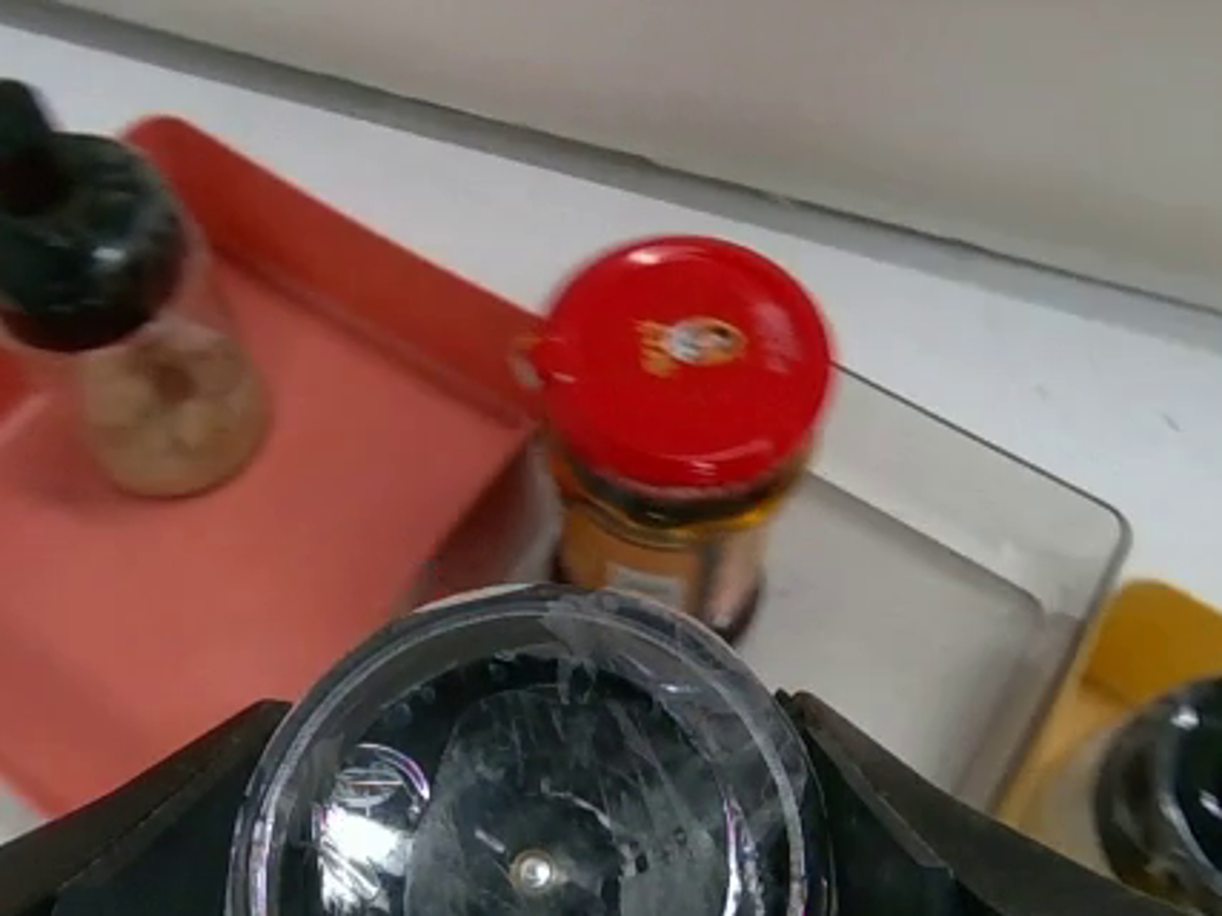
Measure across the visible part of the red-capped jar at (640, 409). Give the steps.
True size ≈ 6.0 cm
Edge pixels: (534, 372), (805, 466)
Size in the image = √((805 − 534)² + (466 − 372)²) = 287 px
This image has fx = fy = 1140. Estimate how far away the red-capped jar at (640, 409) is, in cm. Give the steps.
Depth = focal length × true size ÷ size in the image = 1140 × 6.0 ÷ 287 = 23.8 cm
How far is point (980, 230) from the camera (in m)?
0.431
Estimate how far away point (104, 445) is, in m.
0.352
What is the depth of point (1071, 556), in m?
0.359
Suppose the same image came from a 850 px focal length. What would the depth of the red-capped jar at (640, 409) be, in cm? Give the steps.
Depth = focal length × true size ÷ size in the image = 850 × 6.0 ÷ 287 = 17.8 cm
